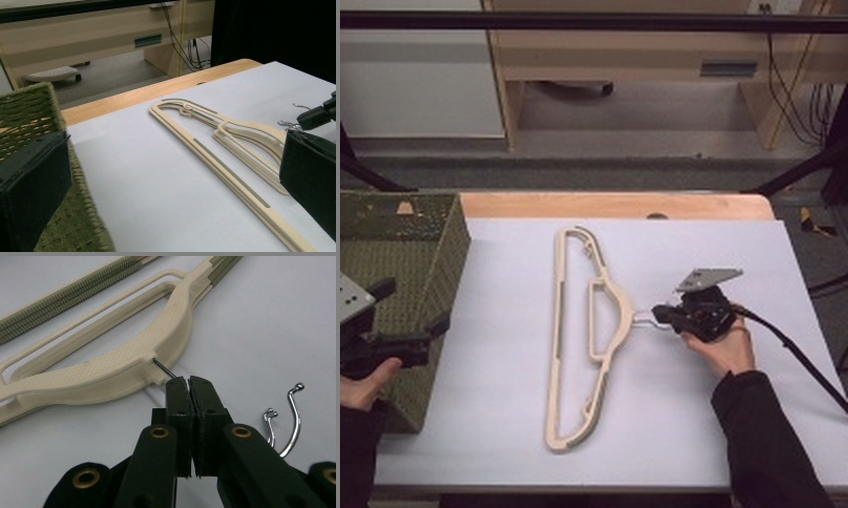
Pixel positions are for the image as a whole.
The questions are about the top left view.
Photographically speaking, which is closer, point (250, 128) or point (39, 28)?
point (250, 128)

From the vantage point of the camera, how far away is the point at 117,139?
0.402 m

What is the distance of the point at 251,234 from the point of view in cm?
27.5

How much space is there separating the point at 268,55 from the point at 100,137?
125.9cm

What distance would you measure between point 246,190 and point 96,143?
0.828 ft

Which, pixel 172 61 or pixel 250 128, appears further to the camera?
pixel 172 61

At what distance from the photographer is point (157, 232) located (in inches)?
10.72

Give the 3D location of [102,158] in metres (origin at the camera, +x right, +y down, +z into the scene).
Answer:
(-0.108, 0.052, 0.366)

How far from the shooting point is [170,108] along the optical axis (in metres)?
0.485

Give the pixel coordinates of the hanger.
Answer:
(222,142)

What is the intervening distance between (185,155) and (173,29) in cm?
145.8

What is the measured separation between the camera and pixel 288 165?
9.2cm

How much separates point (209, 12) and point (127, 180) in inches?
66.52

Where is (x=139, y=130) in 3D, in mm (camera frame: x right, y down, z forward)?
(-53, 9, 425)

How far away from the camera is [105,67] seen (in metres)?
2.090

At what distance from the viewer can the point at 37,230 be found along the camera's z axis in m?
0.068

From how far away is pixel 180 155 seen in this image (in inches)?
14.77

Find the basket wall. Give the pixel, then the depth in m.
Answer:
[18,119], 0.315 m

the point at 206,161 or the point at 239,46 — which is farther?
the point at 239,46
